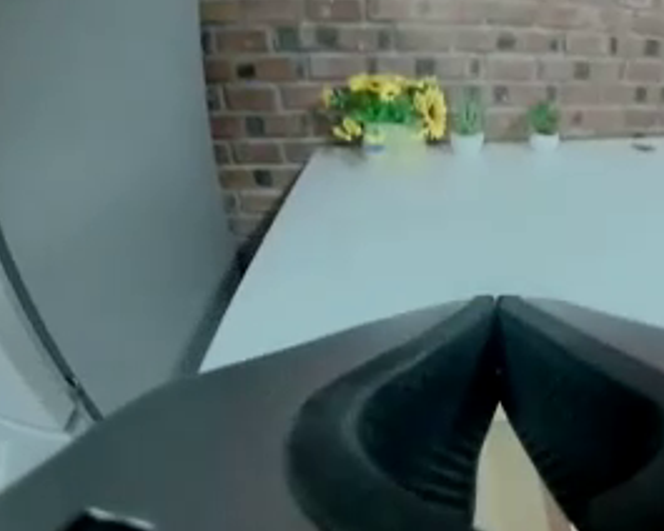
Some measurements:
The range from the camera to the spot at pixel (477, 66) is 25 inches.
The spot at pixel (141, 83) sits 20 inches from the camera.
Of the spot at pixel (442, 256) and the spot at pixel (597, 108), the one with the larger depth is the spot at pixel (597, 108).
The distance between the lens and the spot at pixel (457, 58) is 25 inches.
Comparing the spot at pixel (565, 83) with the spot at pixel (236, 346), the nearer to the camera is the spot at pixel (236, 346).
